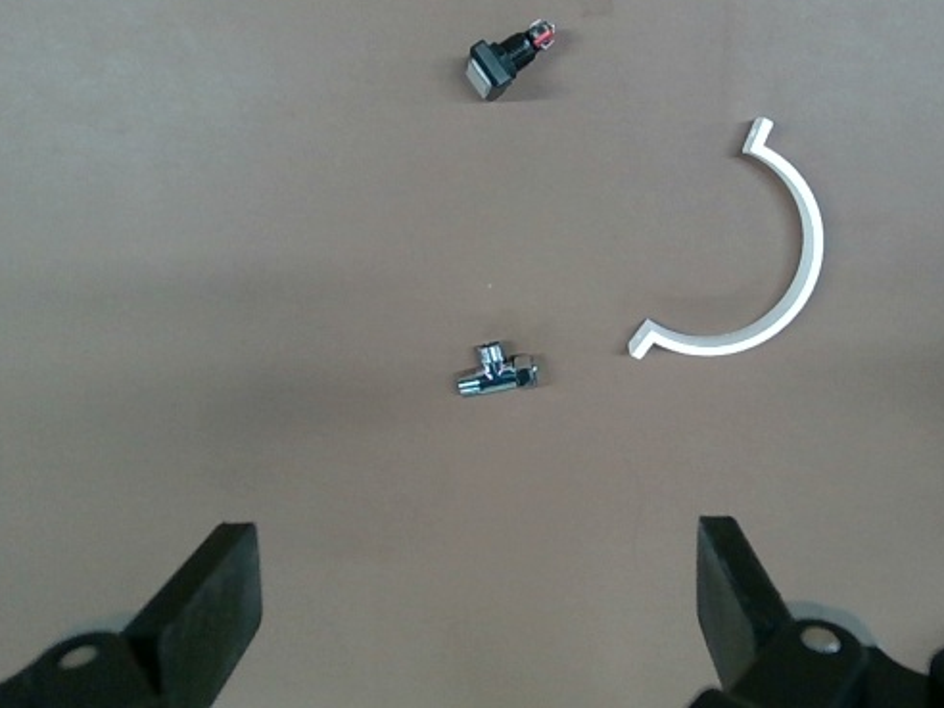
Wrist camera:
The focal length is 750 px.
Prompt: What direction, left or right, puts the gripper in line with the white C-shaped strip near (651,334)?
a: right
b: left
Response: a

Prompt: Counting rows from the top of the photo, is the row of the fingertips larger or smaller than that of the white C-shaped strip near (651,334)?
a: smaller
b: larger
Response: b

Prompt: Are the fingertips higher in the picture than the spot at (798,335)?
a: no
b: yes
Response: a

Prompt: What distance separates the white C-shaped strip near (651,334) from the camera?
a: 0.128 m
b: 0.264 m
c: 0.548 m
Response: c

